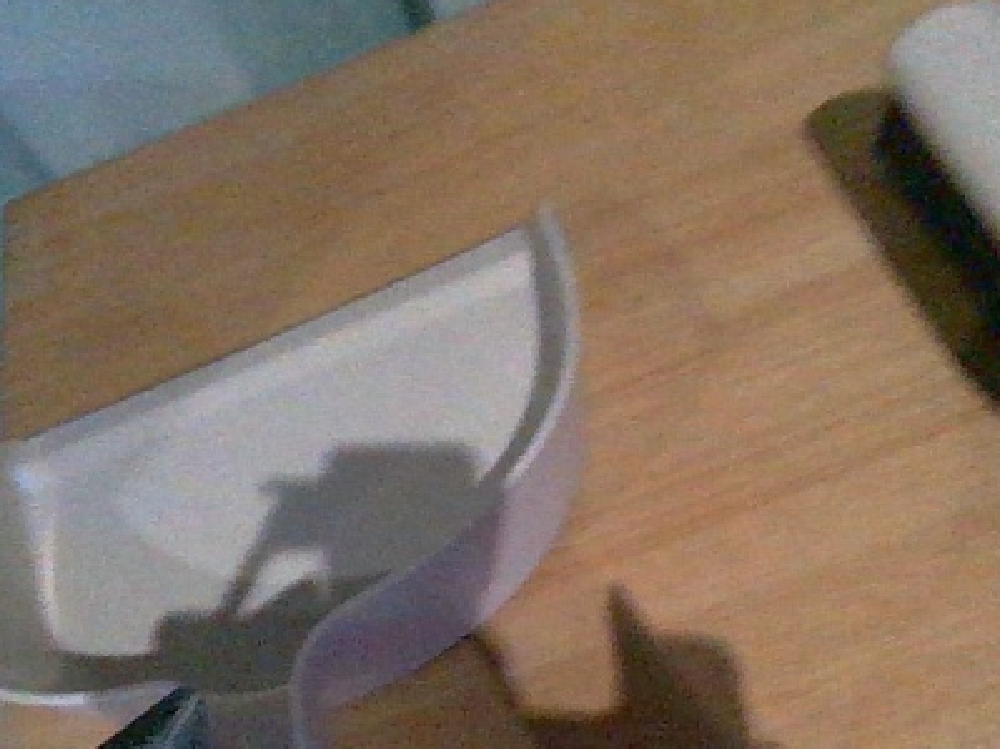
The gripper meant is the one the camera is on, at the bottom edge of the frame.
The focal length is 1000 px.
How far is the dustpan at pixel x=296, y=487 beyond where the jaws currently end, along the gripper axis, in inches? The dustpan at pixel x=296, y=487: 8.7 inches.
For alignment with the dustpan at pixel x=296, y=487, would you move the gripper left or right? Left, judging by the image.
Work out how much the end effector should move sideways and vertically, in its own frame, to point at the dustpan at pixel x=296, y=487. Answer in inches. The gripper should go 3.3 inches left and 3.5 inches down.
